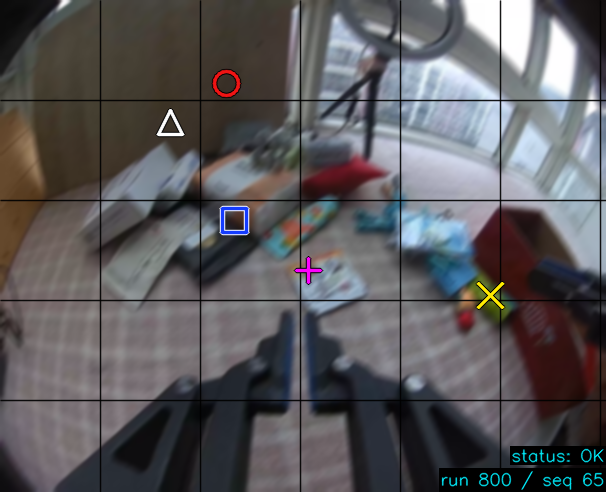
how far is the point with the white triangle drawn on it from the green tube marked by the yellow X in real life I'd say 0.531 metres.
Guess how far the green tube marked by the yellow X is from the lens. Roughly 0.212 metres.
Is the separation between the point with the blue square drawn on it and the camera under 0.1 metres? No
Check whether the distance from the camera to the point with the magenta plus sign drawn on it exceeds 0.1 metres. Yes
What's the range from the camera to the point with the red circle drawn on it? Approximately 0.281 metres.
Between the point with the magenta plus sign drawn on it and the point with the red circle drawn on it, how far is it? They're about 0.322 metres apart.
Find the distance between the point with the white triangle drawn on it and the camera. Close to 0.293 metres.
